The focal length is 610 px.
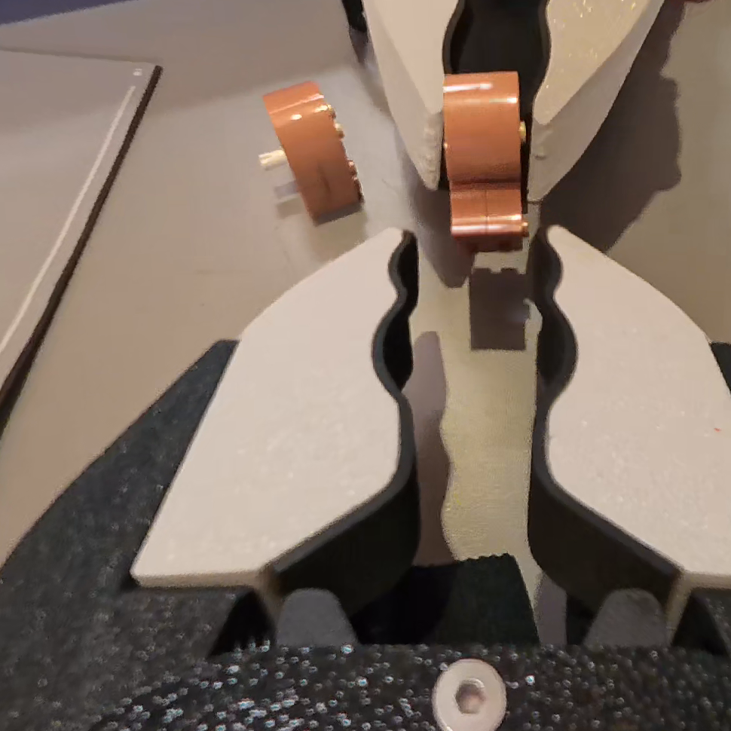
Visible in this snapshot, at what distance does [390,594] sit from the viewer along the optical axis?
6.12 inches

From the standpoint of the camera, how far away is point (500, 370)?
0.168 metres

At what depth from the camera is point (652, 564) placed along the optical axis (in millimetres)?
62

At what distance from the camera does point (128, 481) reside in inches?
3.16

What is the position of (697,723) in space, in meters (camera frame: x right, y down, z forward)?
(0.027, 0.028, 0.048)

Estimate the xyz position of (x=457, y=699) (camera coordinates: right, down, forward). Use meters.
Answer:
(0.009, 0.028, 0.055)

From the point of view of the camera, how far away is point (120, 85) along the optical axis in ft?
0.723

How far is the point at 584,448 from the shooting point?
74mm

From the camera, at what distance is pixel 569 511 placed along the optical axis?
0.222 ft

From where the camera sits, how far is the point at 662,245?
172mm

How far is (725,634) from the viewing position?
0.055 metres
